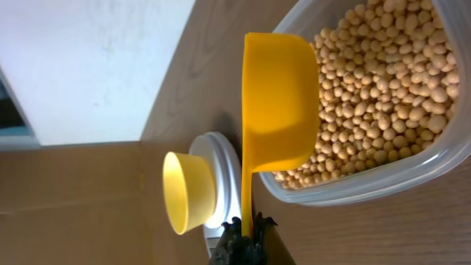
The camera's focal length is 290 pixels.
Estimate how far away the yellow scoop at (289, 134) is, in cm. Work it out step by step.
Actual size ≈ 2.8 cm
Edge pixels: (243, 134), (316, 135)
Apparent size = sqrt((316 - 243)^2 + (135 - 134)^2) = 73 px
Depth = focal length * actual size / apparent size = 290 * 2.8 / 73 = 11.1 cm
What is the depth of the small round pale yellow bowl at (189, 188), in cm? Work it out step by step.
Actual size ≈ 9.9 cm
Edge pixels: (186, 155), (193, 227)
Apparent size = sqrt((193 - 186)^2 + (227 - 155)^2) = 72 px
Depth = focal length * actual size / apparent size = 290 * 9.9 / 72 = 39.9 cm
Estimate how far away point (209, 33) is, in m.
0.485
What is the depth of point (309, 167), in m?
0.194
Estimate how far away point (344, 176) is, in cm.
17.6
